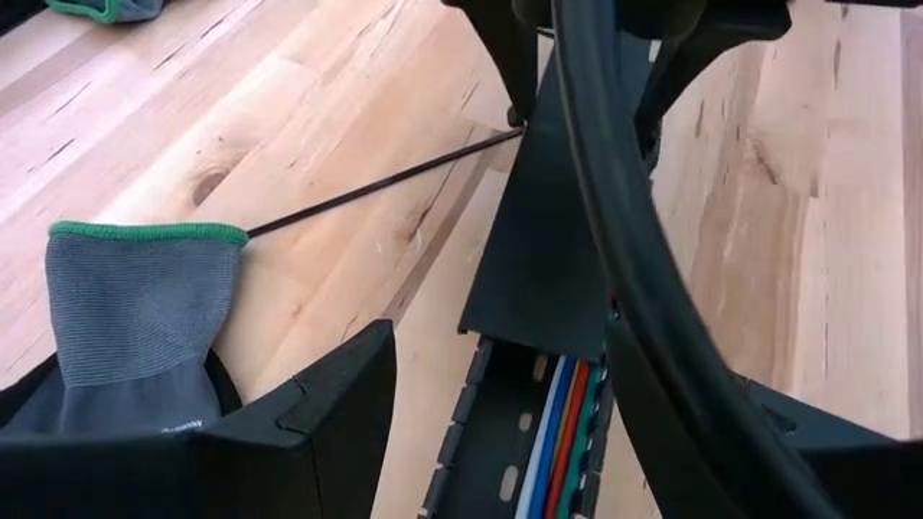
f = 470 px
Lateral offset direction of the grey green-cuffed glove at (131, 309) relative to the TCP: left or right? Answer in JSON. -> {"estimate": "left"}
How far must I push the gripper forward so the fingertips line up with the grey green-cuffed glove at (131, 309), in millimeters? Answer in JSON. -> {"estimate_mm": 84}
